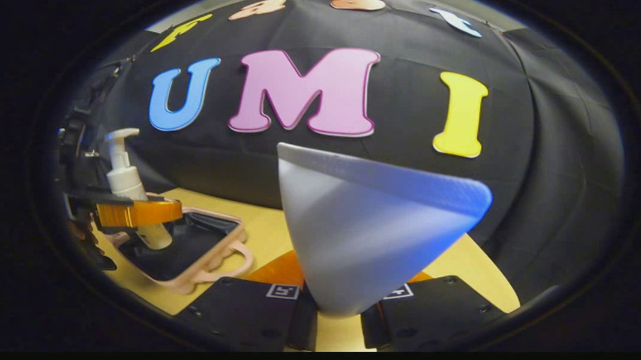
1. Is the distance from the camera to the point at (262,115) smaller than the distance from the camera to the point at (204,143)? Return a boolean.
true
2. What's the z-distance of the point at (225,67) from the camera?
39.6 cm
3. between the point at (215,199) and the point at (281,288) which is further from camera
the point at (215,199)
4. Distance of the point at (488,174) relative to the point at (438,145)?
25.3 cm
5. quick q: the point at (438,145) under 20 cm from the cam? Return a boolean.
false
